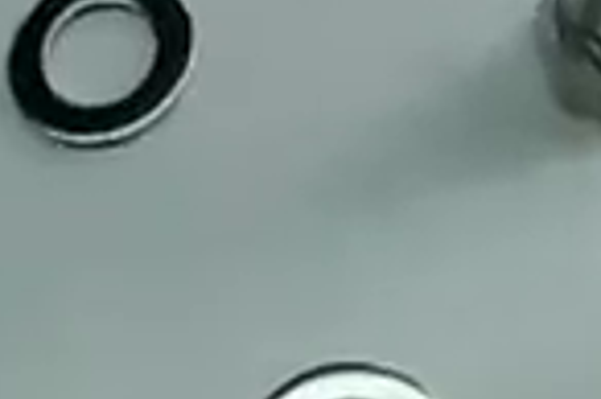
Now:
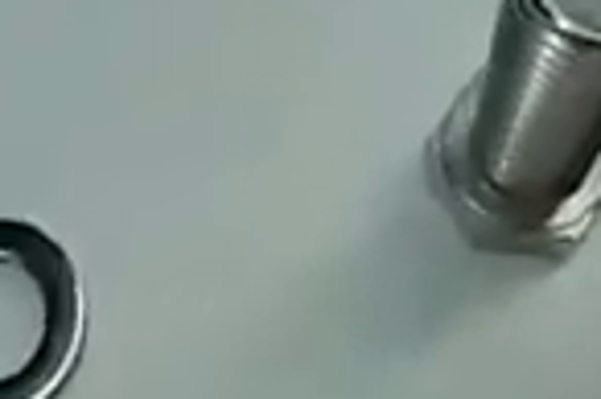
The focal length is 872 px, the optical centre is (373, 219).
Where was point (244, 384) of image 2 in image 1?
[325, 168]
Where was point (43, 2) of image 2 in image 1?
out of view
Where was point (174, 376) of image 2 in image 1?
[261, 145]
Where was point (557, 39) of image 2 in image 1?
out of view
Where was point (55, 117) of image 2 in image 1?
out of view
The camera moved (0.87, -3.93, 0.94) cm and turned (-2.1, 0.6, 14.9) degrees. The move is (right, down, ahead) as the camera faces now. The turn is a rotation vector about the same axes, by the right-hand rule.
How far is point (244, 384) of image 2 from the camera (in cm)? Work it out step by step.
Match in image 1: (325, 168)
Lens distortion: small
Corrected for the turn = (325, 168) rotated by (2.1, -0.6, -14.9) degrees = (300, 151)
Parallax in y = 151 - 384 = -233 px
Pixels from centre = 151 - 219 = -68 px
Depth = (focal length * move down - pixels from centre * move ahead) / parallax = (872 * (-3.93) - (-68) * 0.94) / (-233) = (-3426.96 - (-63.92)) / (-233) = -3363.04 / (-233) = 14.4 cm
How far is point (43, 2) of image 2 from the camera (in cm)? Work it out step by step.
Match in image 1: out of view, so can't triangulate
Estimated depth: about 16.1 cm
